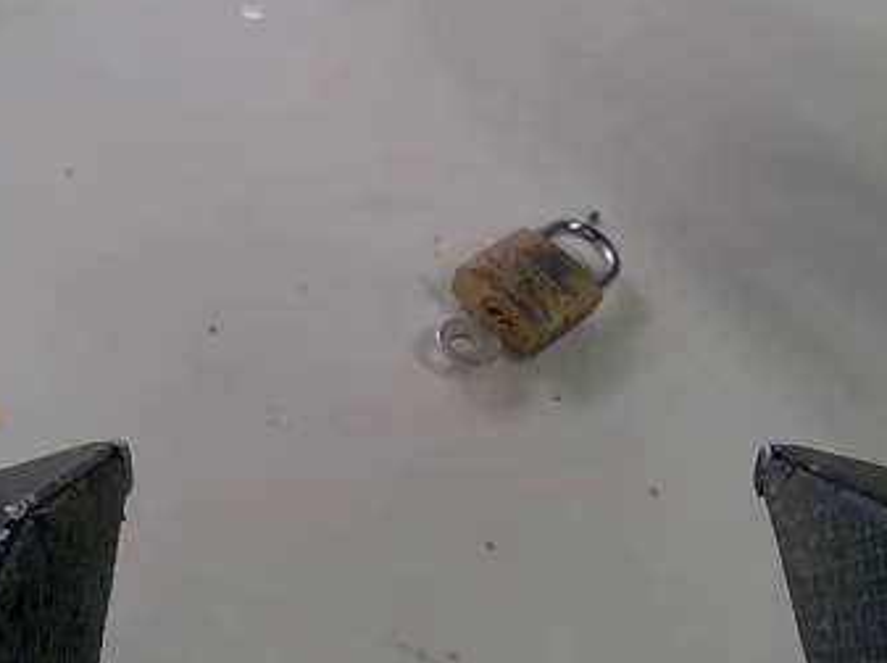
open gripper how much for the brass padlock @ (x=522, y=290)?
(A) 7 centimetres
(B) 2 centimetres
(C) 1 centimetre
(D) 4 centimetres

B

